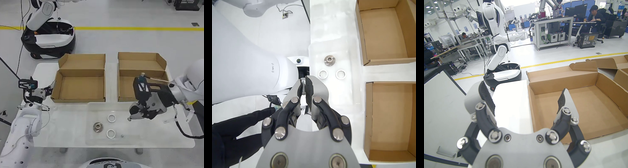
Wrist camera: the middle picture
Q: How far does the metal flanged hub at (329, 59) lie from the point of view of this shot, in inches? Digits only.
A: 15.5
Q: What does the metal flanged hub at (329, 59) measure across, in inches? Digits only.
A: 2.2
